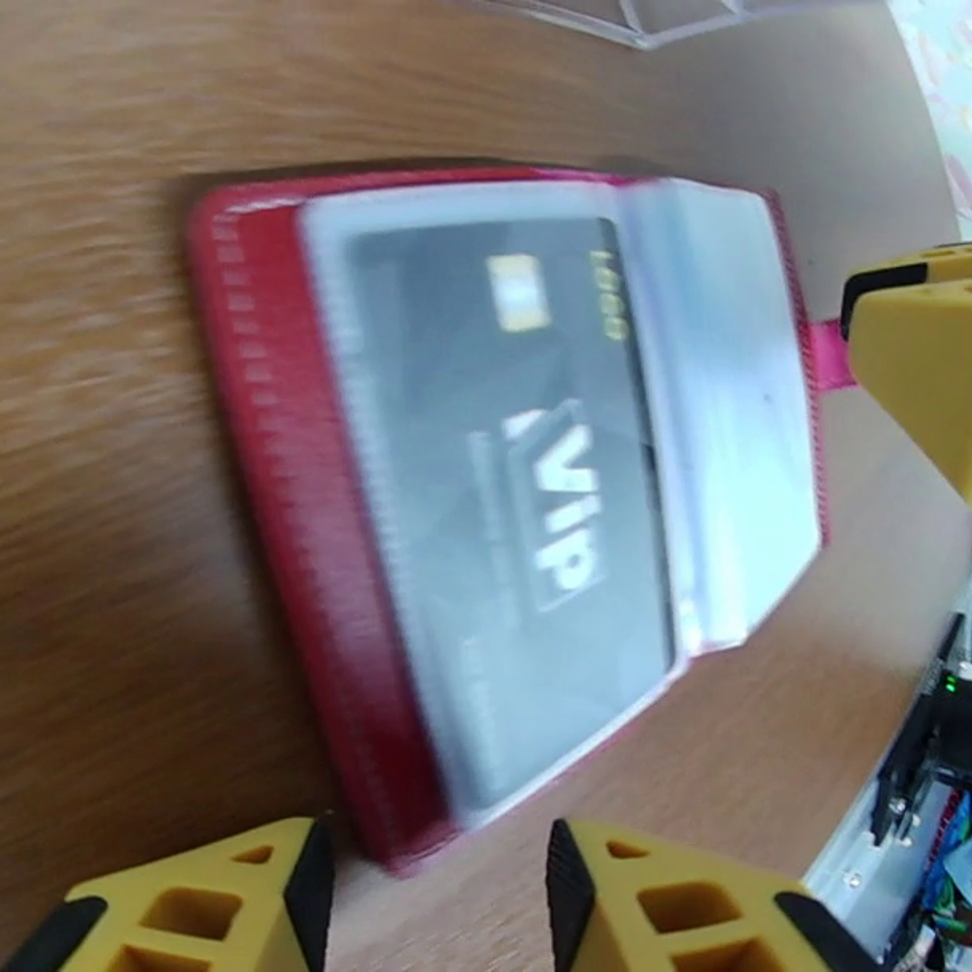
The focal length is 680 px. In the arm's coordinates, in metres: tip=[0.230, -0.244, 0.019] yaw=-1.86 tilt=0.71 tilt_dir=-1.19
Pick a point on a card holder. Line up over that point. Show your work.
Card holder: at (262, 528)
Going straight down, the gripper lands at: (443, 818)
Gap right in the image ≈ -0.024 m
Gap up in the image ≈ 0.045 m
Image right, in the arm's axes = (cos(yaw), sin(yaw)) = (cos(-1.86), sin(-1.86)) = (-0.285, -0.958)
Image up, in the arm's axes = (-sin(yaw), cos(yaw)) = (0.958, -0.285)
Move = gap right * image right + gap up * image up = -0.024 * (-0.285, -0.958) + 0.045 * (0.958, -0.285) = (0.050, 0.010) m
Goal = tip + move = (0.230, -0.244) + (0.050, 0.010) = (0.280, -0.234) m
Length of the move = sqrt(0.050^2 + 0.010^2) = 0.051 m
Lined up to begin with (within 0.02 m)? 0.051 >= 0.02, so no
